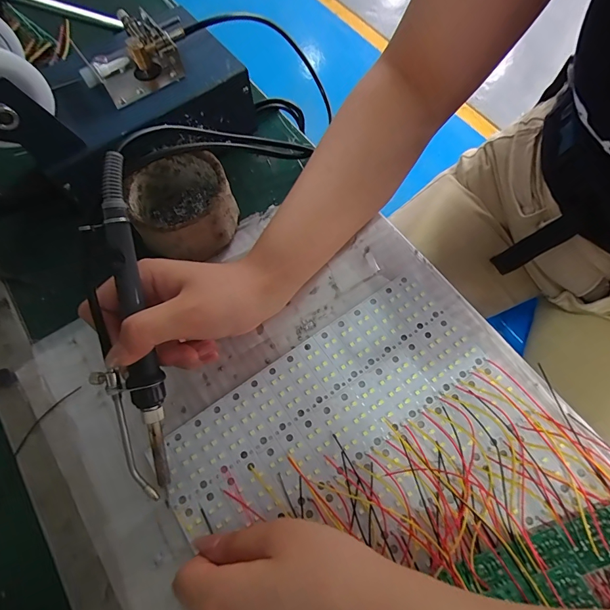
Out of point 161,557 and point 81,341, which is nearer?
point 161,557

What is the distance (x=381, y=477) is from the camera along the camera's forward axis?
25.0 centimetres

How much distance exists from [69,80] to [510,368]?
398 mm

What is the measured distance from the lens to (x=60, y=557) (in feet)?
0.793

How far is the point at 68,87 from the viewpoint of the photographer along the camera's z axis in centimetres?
28.8

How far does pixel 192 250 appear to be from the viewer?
30.3cm

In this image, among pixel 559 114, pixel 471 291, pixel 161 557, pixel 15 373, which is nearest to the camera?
pixel 161 557

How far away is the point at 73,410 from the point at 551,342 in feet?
1.741

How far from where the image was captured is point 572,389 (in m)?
0.441

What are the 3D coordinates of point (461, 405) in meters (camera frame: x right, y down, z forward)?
(0.112, 0.071, 0.267)

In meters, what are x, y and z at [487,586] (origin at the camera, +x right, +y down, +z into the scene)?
(0.104, 0.160, 0.213)

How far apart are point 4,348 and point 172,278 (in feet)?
0.574

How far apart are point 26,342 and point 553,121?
0.536 metres

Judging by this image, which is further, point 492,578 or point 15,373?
point 15,373

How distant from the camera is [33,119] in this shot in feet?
0.809

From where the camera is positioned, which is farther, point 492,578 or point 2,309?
point 2,309

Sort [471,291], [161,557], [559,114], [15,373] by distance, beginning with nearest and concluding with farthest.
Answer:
[161,557]
[15,373]
[559,114]
[471,291]

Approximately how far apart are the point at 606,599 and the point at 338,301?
24.4cm

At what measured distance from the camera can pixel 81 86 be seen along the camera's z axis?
0.290 metres

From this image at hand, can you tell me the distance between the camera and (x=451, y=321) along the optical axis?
11.47 inches

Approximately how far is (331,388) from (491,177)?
0.375 m

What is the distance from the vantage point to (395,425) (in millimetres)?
264

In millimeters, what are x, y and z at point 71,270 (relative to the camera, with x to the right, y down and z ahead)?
(-190, -28, 306)
